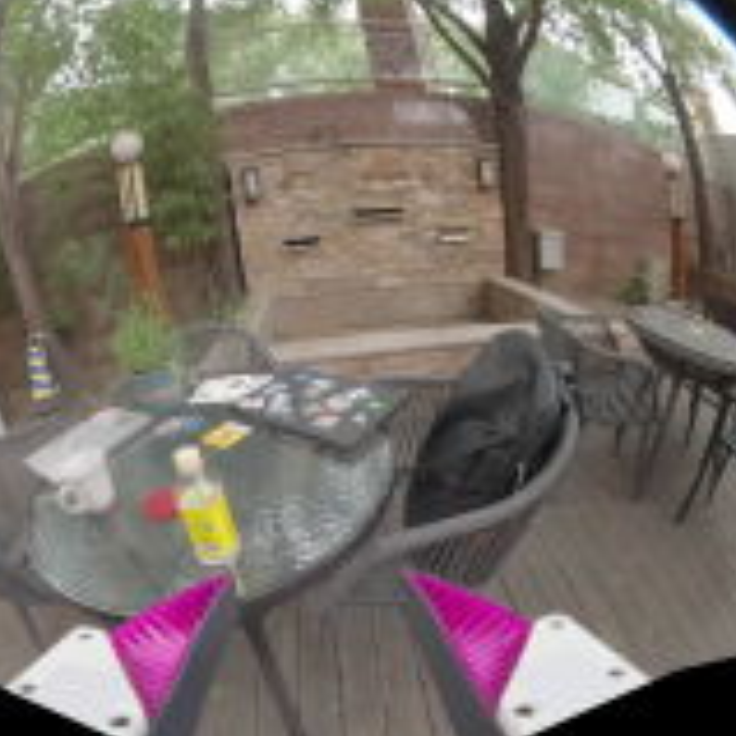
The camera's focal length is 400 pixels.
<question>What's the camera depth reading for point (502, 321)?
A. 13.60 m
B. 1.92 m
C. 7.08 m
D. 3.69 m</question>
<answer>D</answer>
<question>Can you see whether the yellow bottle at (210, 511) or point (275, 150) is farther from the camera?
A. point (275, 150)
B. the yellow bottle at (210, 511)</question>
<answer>A</answer>
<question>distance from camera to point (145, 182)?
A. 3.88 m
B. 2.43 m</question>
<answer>B</answer>
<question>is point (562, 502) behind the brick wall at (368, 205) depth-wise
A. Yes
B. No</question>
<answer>B</answer>
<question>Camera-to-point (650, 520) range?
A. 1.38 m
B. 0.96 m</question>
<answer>A</answer>
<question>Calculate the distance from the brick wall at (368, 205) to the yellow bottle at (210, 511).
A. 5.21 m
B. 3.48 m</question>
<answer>B</answer>
